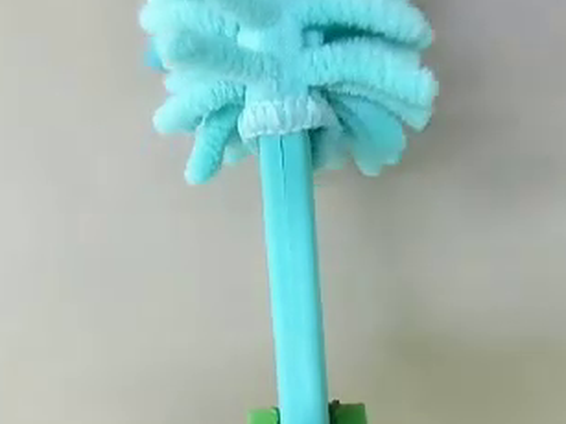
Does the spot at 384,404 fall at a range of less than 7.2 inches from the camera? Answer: no
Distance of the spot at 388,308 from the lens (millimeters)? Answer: about 241 millimeters
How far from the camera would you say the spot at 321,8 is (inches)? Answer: about 5.0 inches
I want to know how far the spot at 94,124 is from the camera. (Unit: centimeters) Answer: about 28.3 centimeters
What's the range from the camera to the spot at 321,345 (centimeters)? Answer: about 12.7 centimeters
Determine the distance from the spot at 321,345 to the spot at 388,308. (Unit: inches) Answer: about 4.6 inches
